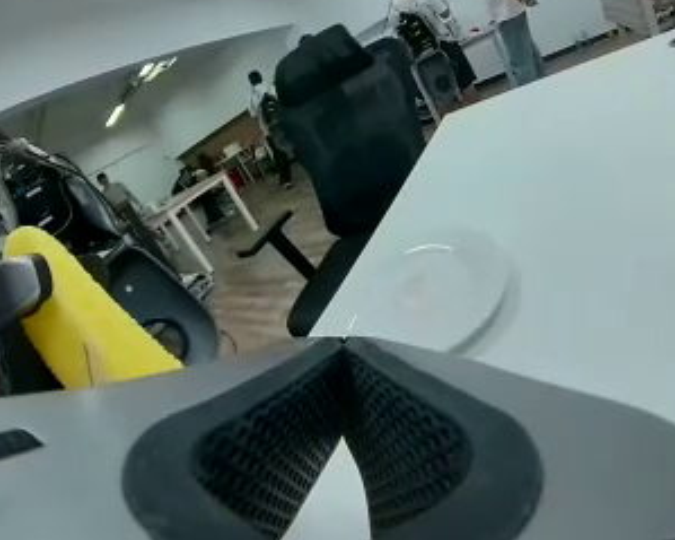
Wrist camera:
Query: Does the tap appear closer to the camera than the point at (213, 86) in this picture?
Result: I can't tell, because I don't see any tap.
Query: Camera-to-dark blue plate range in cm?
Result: I don't see any dark blue plate in this image.
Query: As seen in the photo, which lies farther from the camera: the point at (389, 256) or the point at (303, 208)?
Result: The point at (303, 208)
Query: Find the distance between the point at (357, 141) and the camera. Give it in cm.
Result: 102.5 cm
